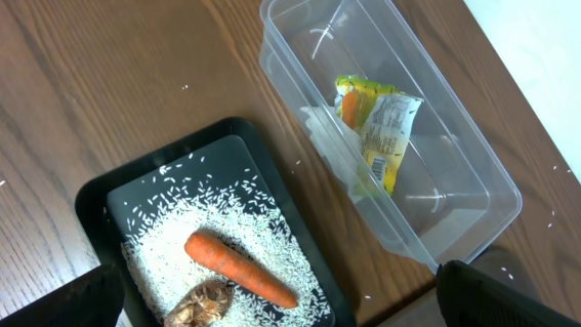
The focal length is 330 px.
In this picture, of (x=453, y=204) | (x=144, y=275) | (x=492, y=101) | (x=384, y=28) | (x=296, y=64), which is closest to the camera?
(x=296, y=64)

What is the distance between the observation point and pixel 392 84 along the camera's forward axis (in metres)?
0.399

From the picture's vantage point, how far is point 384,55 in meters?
0.389

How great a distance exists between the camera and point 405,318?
0.399 meters

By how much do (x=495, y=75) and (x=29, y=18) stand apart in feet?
1.987

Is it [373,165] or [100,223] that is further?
[373,165]

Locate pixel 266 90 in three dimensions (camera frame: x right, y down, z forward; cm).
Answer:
(-2.9, -8.8, 40.4)

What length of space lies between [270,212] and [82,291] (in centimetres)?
30.4

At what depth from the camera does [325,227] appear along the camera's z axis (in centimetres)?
39.5

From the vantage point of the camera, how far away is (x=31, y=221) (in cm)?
32.2

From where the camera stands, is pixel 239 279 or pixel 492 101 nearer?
pixel 239 279

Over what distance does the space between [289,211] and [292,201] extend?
0.045ft

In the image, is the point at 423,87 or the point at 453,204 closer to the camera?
the point at 423,87

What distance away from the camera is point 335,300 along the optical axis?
1.230 feet

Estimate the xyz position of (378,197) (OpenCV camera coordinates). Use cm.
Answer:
(8.5, 3.3, 32.6)

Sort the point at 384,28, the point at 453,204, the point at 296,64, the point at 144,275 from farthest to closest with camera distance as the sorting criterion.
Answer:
the point at 453,204 → the point at 384,28 → the point at 144,275 → the point at 296,64

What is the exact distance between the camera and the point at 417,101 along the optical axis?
0.382 meters

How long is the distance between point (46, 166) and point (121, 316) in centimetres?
17.0

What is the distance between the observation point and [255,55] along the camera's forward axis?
408mm

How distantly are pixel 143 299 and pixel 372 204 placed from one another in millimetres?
255

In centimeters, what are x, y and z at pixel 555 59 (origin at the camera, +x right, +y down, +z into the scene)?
(35.0, -13.7, 44.4)

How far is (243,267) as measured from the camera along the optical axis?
340 millimetres

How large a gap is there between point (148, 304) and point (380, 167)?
0.964 ft
